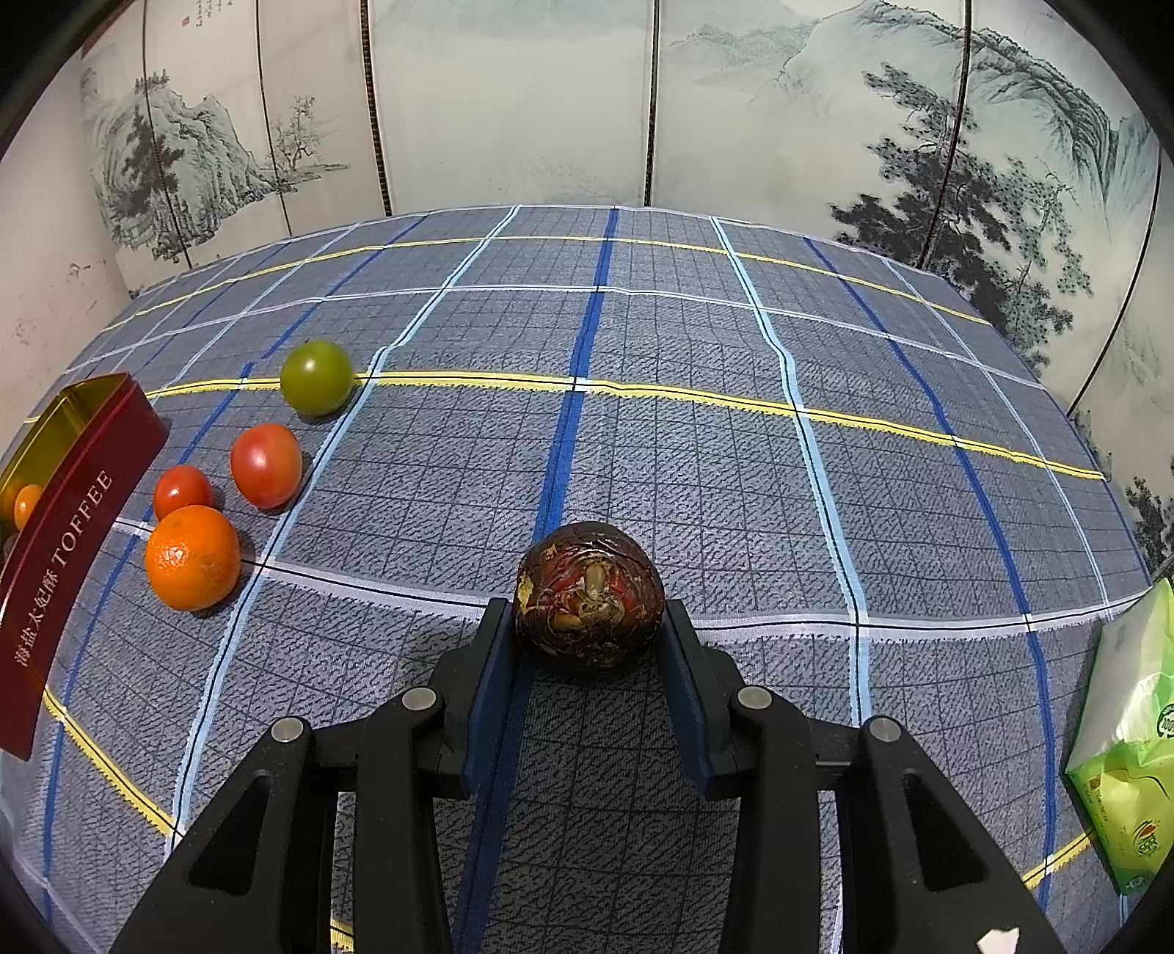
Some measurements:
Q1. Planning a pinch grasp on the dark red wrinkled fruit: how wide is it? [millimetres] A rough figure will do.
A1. 37

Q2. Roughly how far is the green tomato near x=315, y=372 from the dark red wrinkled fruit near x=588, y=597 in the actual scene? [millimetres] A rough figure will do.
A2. 158

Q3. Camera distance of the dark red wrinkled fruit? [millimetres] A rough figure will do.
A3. 100

